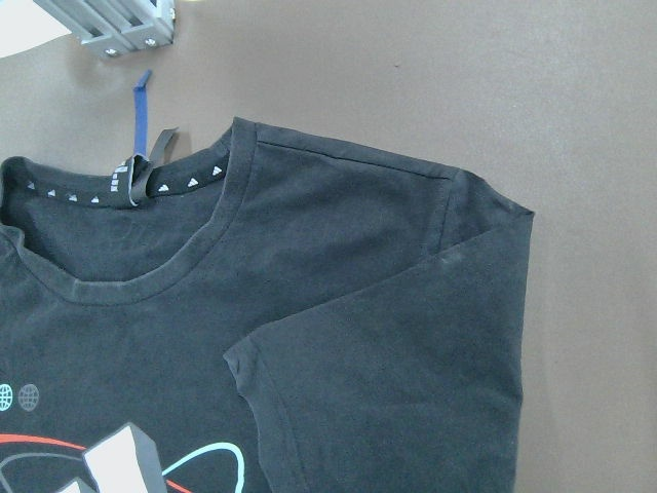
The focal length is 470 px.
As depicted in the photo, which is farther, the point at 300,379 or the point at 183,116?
the point at 183,116

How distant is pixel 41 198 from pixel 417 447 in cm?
30.8

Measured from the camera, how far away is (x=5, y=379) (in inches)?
12.73

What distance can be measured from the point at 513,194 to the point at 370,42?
13.4cm

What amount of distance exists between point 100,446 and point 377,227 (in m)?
0.221

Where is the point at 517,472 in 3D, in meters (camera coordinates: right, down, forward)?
(0.095, 0.115, 0.238)

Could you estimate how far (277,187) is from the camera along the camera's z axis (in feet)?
0.979

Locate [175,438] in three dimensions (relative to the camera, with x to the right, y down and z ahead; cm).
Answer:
(-9.4, 11.7, 28.7)

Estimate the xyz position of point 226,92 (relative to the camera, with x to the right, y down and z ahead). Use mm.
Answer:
(-71, -105, 326)

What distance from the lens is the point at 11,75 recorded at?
37.8 cm

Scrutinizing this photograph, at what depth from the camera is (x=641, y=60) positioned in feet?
0.861

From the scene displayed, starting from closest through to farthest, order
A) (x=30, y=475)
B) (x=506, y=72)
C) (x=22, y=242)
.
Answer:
1. (x=506, y=72)
2. (x=30, y=475)
3. (x=22, y=242)

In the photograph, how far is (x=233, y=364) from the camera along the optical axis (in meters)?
0.285

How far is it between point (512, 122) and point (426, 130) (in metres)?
0.049

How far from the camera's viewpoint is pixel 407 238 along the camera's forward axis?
0.900ft

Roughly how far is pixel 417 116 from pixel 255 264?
13.4 cm

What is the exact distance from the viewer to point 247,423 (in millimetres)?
278

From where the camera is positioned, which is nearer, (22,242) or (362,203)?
(362,203)

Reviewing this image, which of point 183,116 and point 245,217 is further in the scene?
point 183,116

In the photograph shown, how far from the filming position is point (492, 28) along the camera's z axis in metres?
0.288

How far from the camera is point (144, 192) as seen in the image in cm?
30.9

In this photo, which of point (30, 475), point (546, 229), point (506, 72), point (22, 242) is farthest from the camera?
point (22, 242)

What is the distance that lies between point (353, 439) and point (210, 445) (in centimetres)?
9.3
